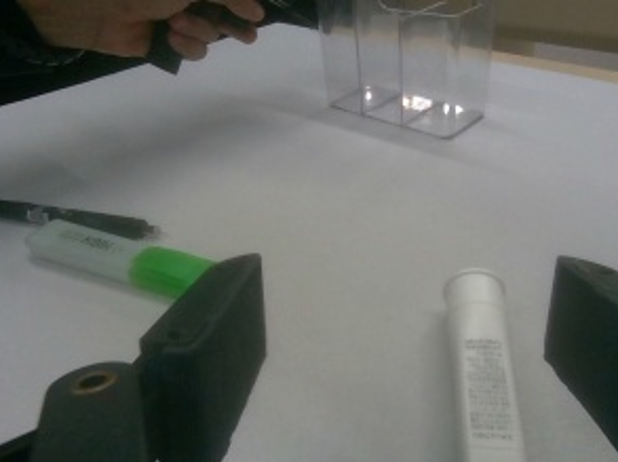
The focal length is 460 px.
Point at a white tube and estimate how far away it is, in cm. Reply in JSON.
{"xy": [488, 389], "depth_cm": 15.5}
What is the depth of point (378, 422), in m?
0.172
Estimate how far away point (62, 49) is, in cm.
30.6
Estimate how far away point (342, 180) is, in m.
0.309
